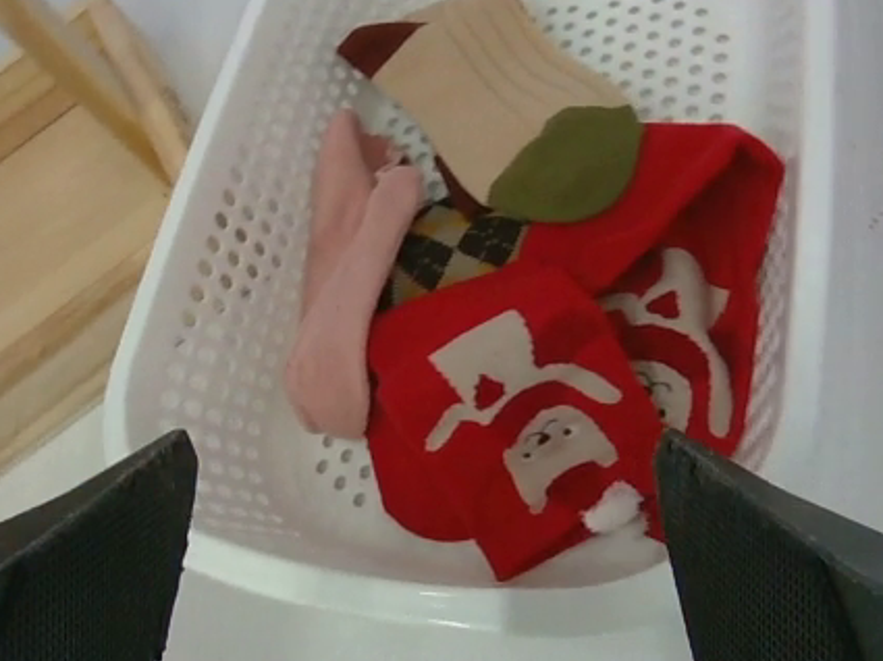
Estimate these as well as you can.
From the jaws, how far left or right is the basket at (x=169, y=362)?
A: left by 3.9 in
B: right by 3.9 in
A
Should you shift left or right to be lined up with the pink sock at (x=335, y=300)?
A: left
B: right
A
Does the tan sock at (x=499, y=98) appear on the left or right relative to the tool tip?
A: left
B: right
B
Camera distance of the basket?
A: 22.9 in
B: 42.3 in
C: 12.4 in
C
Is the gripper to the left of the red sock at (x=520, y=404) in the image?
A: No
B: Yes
B
